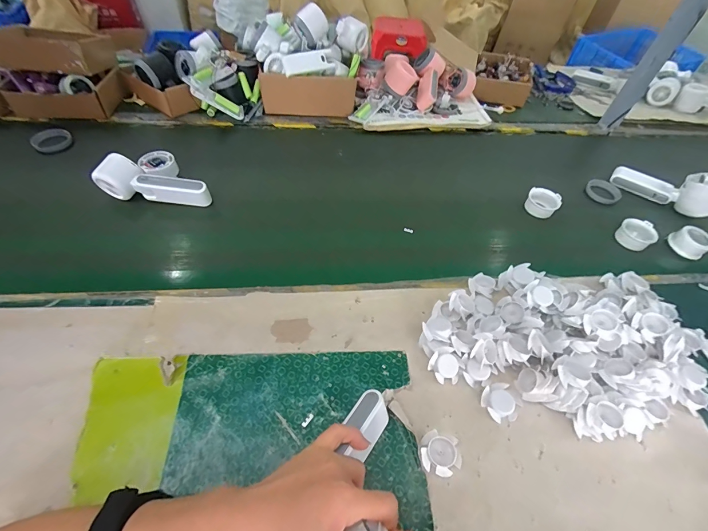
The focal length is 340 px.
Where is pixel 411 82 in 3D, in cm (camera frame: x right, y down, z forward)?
(12.7, -40.2, 74.5)

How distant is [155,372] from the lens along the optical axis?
37.1cm

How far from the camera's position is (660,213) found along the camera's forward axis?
0.633 metres

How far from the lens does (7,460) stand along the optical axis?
0.316m

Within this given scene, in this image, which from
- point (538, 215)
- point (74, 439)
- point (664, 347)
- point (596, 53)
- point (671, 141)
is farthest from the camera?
point (596, 53)

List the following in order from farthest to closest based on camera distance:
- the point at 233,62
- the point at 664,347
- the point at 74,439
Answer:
the point at 233,62 → the point at 664,347 → the point at 74,439

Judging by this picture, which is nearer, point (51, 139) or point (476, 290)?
point (476, 290)

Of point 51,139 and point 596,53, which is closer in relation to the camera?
point 51,139

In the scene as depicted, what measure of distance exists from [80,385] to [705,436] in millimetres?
683

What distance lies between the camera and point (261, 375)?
37.9 centimetres

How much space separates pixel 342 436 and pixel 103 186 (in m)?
0.508

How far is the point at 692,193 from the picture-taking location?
605 mm

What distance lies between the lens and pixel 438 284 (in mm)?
476

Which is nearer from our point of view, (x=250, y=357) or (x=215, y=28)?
(x=250, y=357)

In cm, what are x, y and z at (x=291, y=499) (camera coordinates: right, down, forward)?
(-4.4, 16.3, 23.5)

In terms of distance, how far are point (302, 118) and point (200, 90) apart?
20.3cm

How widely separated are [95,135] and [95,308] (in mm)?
422

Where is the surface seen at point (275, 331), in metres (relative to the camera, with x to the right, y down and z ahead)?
(-0.096, 0.080, 0.411)

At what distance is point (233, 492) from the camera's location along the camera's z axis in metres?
0.242

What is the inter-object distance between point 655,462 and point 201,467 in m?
0.467

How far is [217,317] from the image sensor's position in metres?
0.416

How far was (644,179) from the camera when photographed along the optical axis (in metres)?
0.650

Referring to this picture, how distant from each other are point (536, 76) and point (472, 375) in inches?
34.87
